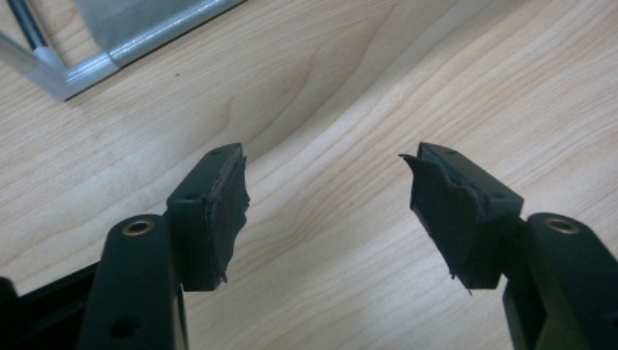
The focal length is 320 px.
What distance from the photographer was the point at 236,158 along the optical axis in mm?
102

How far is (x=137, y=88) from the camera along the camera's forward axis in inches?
6.72

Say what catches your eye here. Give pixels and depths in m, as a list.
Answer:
- worktop (350, 88): 0.172 m

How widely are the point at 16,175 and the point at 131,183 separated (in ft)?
0.195

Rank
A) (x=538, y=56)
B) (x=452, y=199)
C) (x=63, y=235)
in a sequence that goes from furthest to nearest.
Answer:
1. (x=538, y=56)
2. (x=63, y=235)
3. (x=452, y=199)

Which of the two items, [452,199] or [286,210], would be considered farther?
[286,210]

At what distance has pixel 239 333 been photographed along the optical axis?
148 mm

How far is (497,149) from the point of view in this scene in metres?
0.167

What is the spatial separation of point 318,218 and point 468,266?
8.6 centimetres

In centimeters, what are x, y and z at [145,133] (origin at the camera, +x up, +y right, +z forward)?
(2.2, -8.7, 16.6)

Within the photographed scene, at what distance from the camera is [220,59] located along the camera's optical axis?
0.572 ft

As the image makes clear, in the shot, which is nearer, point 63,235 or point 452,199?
point 452,199

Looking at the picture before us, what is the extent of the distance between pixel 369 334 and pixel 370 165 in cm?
8.2

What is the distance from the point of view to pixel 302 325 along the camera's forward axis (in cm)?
14.9

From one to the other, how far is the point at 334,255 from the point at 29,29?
19.8cm

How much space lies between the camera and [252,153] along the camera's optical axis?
0.165 metres

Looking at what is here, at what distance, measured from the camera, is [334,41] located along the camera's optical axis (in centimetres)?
17.7

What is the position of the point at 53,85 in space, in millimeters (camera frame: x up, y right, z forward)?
(44, -125, 154)
